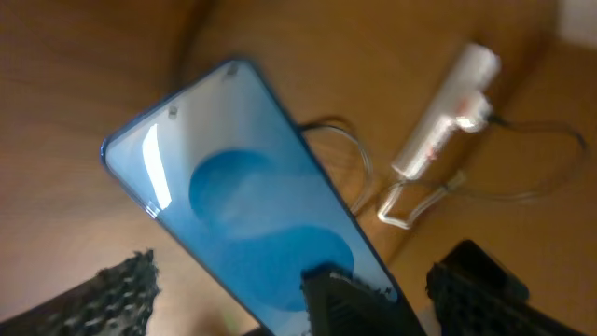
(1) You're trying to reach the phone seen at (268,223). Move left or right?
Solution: left
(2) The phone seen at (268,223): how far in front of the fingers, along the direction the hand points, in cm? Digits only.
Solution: 4.9
